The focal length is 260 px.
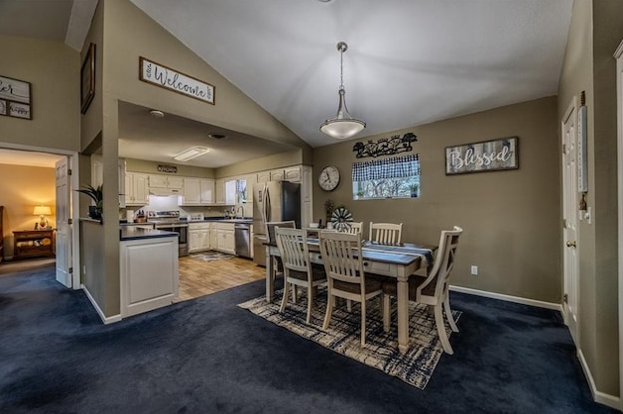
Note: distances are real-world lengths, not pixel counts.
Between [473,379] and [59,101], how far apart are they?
19.1ft

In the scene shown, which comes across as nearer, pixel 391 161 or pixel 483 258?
pixel 483 258

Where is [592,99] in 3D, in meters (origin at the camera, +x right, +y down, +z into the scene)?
(1.80, -0.69, 1.64)

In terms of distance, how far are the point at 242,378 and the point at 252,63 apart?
3532mm

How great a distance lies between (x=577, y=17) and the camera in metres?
1.96

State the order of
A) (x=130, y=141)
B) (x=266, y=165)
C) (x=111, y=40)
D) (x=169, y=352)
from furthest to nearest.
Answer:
(x=266, y=165) → (x=130, y=141) → (x=111, y=40) → (x=169, y=352)

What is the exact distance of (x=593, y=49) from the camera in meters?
1.61

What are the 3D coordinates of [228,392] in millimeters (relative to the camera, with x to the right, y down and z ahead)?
(-557, 1250, 1723)

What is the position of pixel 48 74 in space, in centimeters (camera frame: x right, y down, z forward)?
(-370, -186, 357)

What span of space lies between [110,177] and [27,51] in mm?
2565

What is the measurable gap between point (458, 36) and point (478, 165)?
1648 mm

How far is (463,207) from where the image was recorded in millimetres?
3555

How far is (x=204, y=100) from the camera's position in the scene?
138 inches

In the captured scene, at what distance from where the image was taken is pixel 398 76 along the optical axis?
10.3ft

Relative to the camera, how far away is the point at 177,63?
3.22 m

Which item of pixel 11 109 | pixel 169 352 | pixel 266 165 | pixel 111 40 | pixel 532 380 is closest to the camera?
pixel 532 380

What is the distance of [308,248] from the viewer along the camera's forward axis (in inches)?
105

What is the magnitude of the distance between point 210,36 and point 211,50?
21 cm

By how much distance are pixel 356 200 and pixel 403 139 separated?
1.31 meters

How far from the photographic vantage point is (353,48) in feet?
9.45

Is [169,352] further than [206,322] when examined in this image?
No

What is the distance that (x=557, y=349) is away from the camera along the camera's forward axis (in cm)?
219
